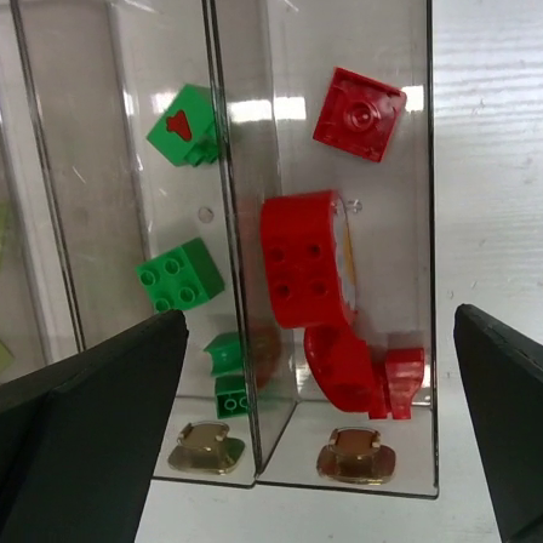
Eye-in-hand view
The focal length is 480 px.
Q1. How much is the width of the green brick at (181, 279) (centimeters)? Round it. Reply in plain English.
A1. Looks like 4 cm.

